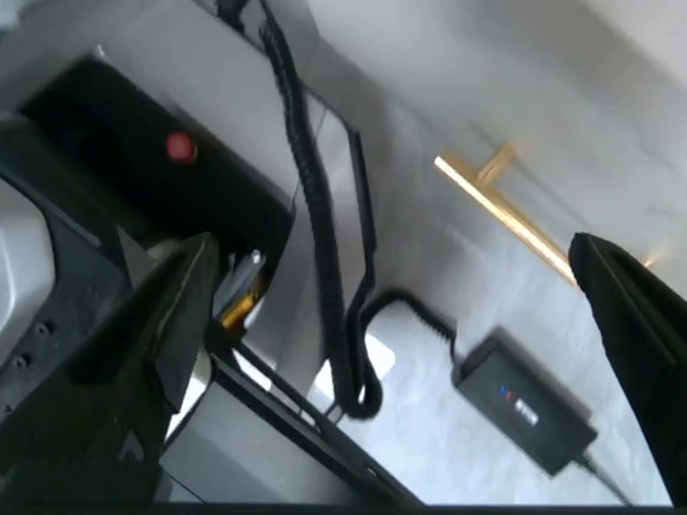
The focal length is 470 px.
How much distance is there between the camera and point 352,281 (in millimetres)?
528

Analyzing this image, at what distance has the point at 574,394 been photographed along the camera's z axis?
0.714 metres

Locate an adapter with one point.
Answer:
(523, 408)

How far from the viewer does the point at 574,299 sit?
2.289 feet

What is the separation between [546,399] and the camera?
70.8 cm

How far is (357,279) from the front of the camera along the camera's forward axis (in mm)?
529

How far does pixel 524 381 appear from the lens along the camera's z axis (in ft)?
2.331

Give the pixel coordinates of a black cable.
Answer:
(322, 245)
